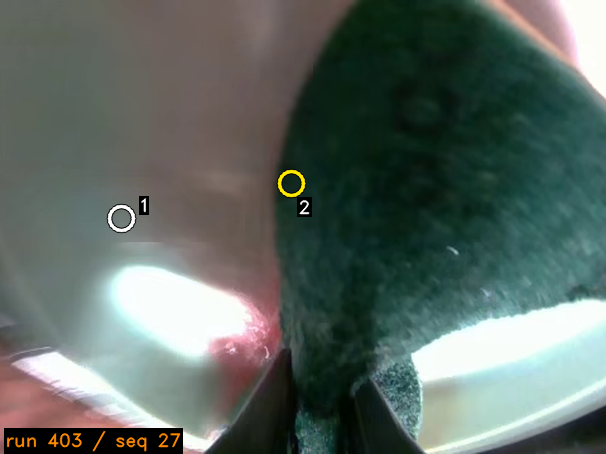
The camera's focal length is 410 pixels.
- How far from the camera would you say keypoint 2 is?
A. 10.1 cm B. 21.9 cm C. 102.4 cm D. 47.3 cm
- A. 10.1 cm
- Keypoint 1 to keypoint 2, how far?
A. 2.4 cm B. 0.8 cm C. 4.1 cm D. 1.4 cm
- C. 4.1 cm
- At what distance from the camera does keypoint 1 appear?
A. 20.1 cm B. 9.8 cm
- B. 9.8 cm
